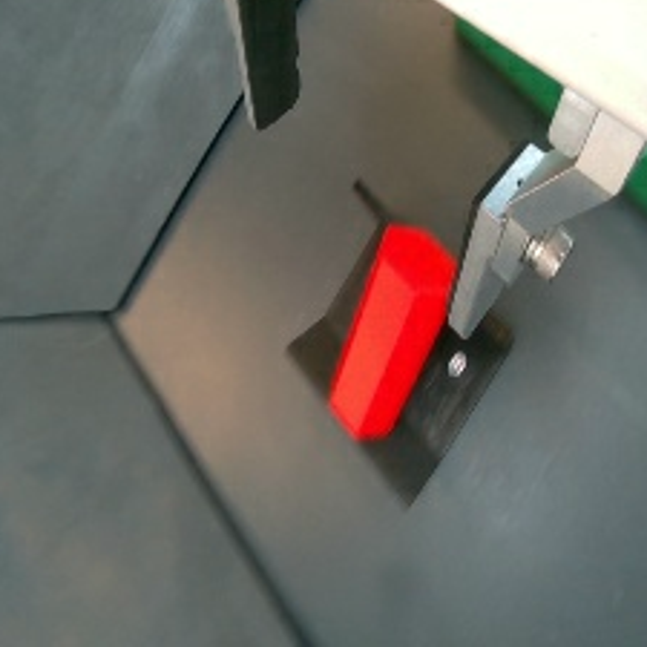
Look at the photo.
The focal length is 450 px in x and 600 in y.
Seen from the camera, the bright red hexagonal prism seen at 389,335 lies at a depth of 25.8cm.
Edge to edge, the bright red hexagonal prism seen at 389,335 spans 4.9cm.
